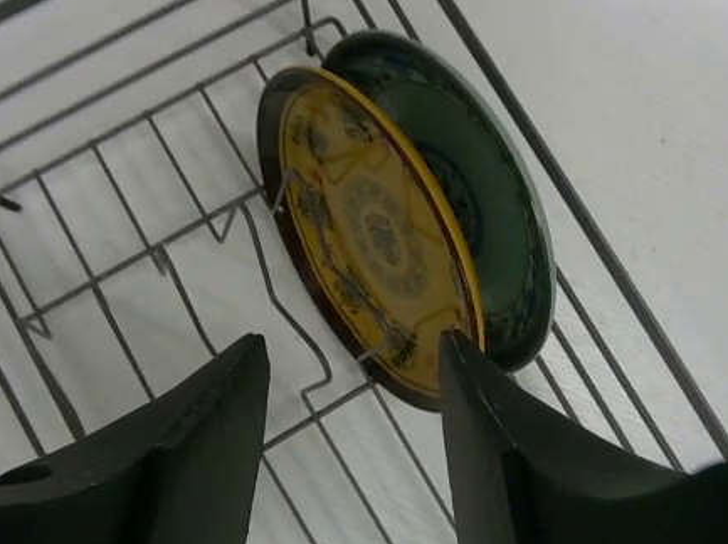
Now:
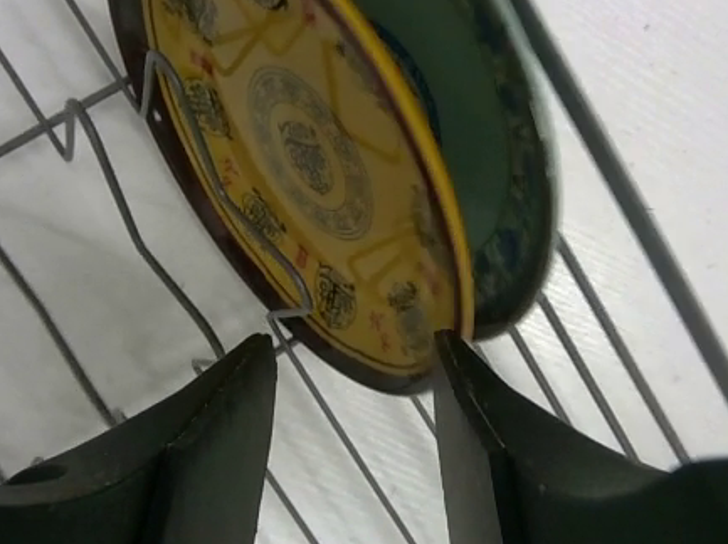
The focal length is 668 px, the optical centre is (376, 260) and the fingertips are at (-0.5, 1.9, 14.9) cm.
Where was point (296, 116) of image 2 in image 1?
[377, 211]
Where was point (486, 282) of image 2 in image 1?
[518, 328]
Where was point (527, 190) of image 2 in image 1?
[538, 259]
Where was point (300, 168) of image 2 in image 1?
[379, 247]
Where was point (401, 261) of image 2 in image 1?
[446, 311]
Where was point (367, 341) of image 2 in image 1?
[425, 377]
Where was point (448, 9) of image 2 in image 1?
[484, 141]
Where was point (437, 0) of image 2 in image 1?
[478, 136]
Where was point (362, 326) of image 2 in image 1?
[421, 365]
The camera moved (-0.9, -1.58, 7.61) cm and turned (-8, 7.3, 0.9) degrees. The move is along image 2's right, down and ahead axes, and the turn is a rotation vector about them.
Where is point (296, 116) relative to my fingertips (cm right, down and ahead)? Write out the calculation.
Same point in image 1: (377, 211)
Lens distortion: small
Without the rotation = (377, 211) rotated by (8, -7.3, -0.9) degrees = (289, 115)
Shift in x = 289 - 296 = -7 px, too small to triangulate
Depth by eye: about 17.4 cm
Right of the camera = (x - centre x) * depth / focal length = (296 - 376) * 17.4 / 668 = -2.1 cm
Down from the camera = (y - centre y) * depth / focal length = (116 - 260) * 17.4 / 668 = -3.8 cm
Offset = (right, down, depth) - fingertips = (-2.1, -3.8, 17.4) - (-0.5, 1.9, 14.9) = (-1.6, -5.7, 2.5) cm
Is that point where the fingertips would close? no
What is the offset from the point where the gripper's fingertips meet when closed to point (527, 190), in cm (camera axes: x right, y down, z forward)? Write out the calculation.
Same point in image 1: (538, 259)
Lens distortion: small
Without the rotation = (538, 259) rotated by (8, -7.3, -0.9) degrees = (450, 164)
Shift in x = 450 - 527 = -77 px
Pixels from centre = 450 - 376 = 74 px
Depth = (focal length * move right - pixels from centre * move ahead) / shift = (668 * (-0.9) - 74 * 7.61) / (-77) = (-601.2 - 563.14) / (-77) = -1164.34 / (-77) = 15.1 cm
Right of the camera = (x - centre x) * depth / focal length = (527 - 376) * 15.1 / 668 = 3.4 cm
Down from the camera = (y - centre y) * depth / focal length = (190 - 260) * 15.1 / 668 = -1.6 cm
Offset = (right, down, depth) - fingertips = (3.4, -1.6, 15.1) - (-0.5, 1.9, 14.9) = (3.9, -3.5, 0.2) cm
Is that point where the fingertips would close? no
